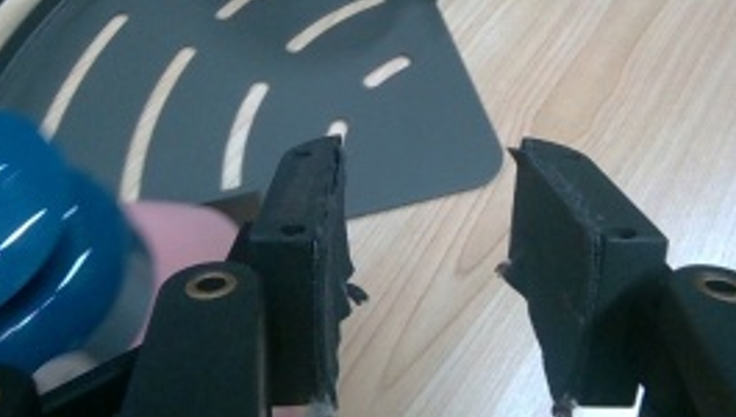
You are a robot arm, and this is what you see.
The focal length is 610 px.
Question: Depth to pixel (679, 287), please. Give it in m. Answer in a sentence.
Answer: From the lens, pixel (679, 287) is about 0.071 metres away.

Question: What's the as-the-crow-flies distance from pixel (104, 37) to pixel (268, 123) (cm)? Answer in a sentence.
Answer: Going straight from pixel (104, 37) to pixel (268, 123) covers 9.4 centimetres.

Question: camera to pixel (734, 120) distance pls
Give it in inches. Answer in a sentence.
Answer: The distance from the camera to pixel (734, 120) is 10.3 inches.

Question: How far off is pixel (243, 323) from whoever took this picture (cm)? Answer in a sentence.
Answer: The depth of pixel (243, 323) is 6.7 centimetres.

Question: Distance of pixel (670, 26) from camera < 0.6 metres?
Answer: Yes

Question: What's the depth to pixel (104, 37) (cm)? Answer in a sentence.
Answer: Measured from the camera, pixel (104, 37) is 27.7 centimetres away.

